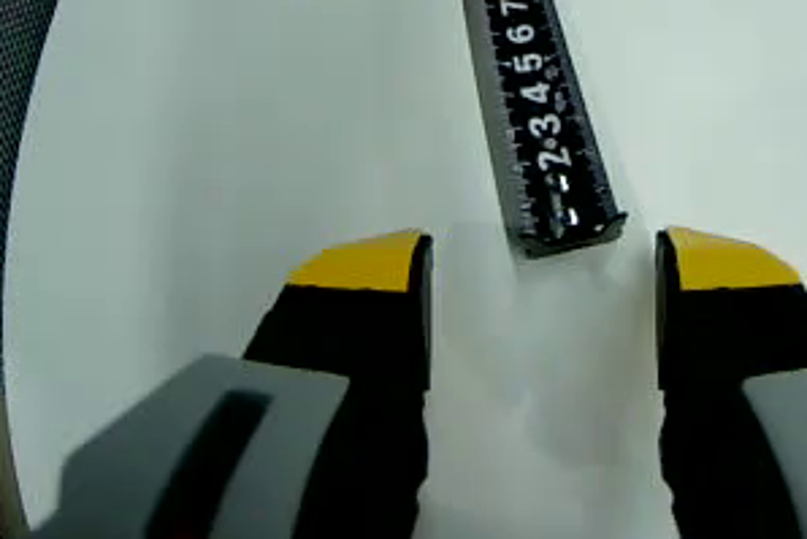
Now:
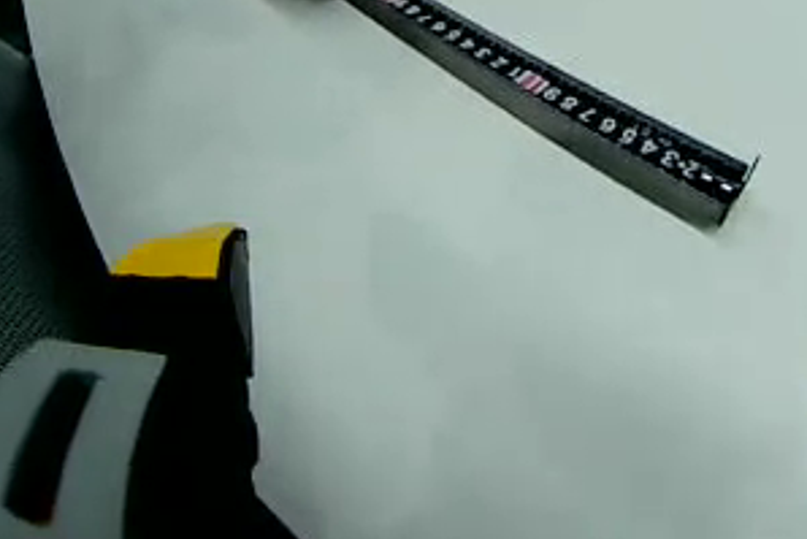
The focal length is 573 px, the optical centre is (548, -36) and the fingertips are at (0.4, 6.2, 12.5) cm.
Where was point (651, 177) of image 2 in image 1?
[501, 137]
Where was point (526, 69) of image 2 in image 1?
out of view
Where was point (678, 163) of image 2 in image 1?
[547, 138]
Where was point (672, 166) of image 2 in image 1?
[537, 138]
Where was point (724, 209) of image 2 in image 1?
[546, 248]
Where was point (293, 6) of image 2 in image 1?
out of view
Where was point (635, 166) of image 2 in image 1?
[498, 109]
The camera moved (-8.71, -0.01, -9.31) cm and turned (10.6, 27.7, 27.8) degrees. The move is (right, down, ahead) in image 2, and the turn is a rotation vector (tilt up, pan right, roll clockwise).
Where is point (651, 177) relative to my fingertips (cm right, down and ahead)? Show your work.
Match in image 1: (501, 137)
Lens distortion: small
Without the rotation = (501, 137) rotated by (-10.6, -27.7, -27.8) degrees = (325, 371)
Shift in x = 325 - 651 = -326 px
Pixels from centre = 325 - 548 = -223 px
Depth = (focal length × move right - pixels from centre × move ahead) / shift = (573 × (-8.71) - (-223) × (-9.31)) / (-326) = (-4990.83 - 2076.13) / (-326) = -7066.96 / (-326) = 21.7 cm
Right of the camera ≈ 4.1 cm
Down from the camera ≈ 8.6 cm
Offset = (right, down, depth) - fingertips = (4.1, 8.6, 21.7) - (0.4, 6.2, 12.5) = (3.7, 2.4, 9.2) cm
Would closing now pinch that exact spot? no
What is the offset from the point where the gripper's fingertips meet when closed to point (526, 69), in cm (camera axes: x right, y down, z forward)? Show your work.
Match in image 1: out of view, so can't triangulate
Depth by eye ≈ 25.7 cm
Right of the camera = (x - centre x) × depth / focal length = (526 - 548) × 25.7 / 573 = -1.0 cm
Down from the camera = (y - centre y) × depth / focal length = (69 - (-36)) × 25.7 / 573 = 4.7 cm
Offset = (right, down, depth) - fingertips = (-1.0, 4.7, 25.7) - (0.4, 6.2, 12.5) = (-1.4, -1.5, 13.2) cm
Would closing now pinch that exact spot? no
